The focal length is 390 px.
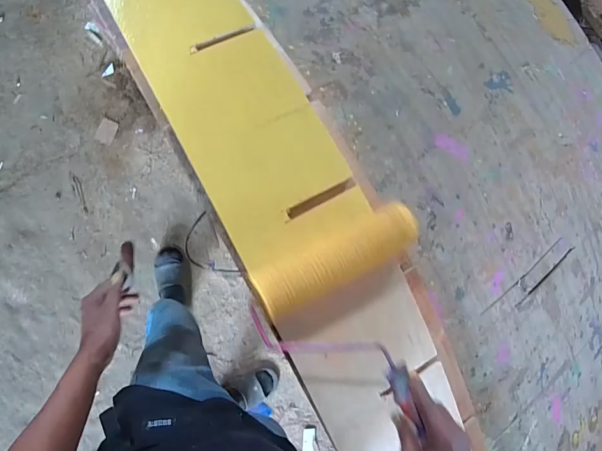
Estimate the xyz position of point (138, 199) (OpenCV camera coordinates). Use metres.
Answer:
(-0.582, -0.096, 1.325)

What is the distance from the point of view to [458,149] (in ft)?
2.193

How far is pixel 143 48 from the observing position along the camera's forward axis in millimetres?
529

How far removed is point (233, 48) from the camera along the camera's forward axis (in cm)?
55.8

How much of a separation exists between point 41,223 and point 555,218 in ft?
5.272

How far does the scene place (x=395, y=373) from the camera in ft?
1.466

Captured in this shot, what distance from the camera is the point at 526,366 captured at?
2.103ft

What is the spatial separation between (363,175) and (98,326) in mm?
444

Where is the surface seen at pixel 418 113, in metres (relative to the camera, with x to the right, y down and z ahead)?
(0.214, -0.197, 0.661)

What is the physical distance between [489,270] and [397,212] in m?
0.272

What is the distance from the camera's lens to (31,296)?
119.3 cm

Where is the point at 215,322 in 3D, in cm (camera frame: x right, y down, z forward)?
(-29.4, 34.2, 132.0)

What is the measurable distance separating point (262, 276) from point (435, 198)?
0.341 m

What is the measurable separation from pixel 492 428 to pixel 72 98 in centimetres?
170.0

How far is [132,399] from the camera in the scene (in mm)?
508

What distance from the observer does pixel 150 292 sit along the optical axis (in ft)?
4.180

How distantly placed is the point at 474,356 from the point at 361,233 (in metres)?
0.340

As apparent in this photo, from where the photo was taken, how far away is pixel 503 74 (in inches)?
28.83
